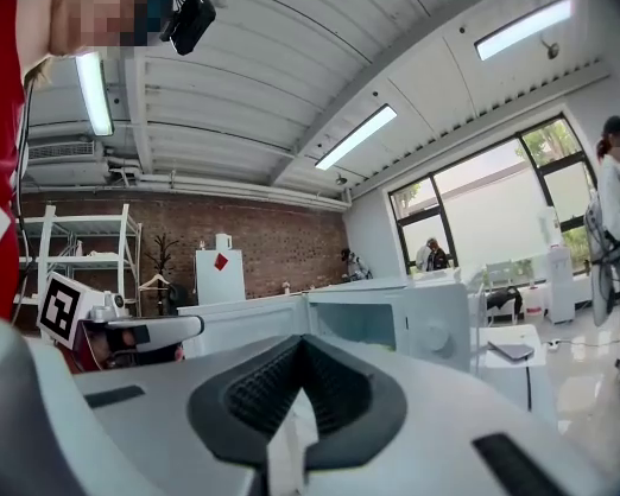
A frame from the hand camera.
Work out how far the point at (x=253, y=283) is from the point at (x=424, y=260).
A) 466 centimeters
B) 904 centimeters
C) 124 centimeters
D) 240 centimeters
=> D) 240 centimeters
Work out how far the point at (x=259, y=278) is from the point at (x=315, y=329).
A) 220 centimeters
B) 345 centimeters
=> A) 220 centimeters
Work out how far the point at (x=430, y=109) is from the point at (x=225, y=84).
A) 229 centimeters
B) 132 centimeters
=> A) 229 centimeters
